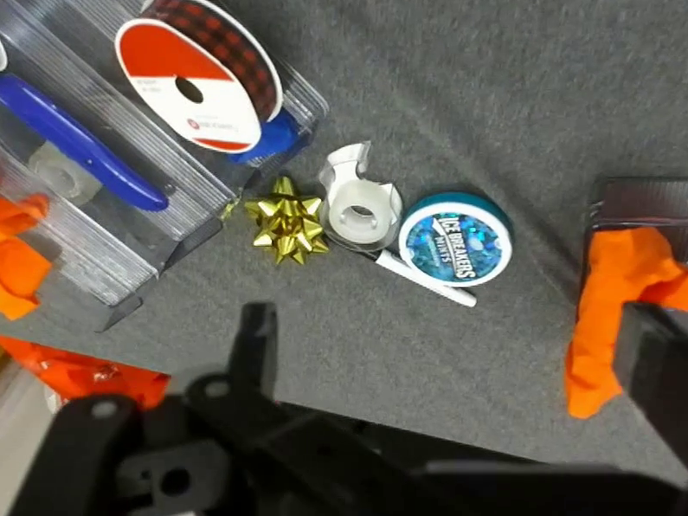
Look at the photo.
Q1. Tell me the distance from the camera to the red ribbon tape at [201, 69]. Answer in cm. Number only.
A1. 35.2

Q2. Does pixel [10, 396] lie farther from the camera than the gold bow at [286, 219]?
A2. yep

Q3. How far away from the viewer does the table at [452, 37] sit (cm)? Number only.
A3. 35.8

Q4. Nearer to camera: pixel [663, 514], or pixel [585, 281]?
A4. pixel [663, 514]

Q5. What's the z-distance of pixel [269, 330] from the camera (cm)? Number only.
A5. 14.1

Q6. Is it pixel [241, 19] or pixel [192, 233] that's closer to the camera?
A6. pixel [241, 19]

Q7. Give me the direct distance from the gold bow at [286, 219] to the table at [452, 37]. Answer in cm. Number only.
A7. 17.4

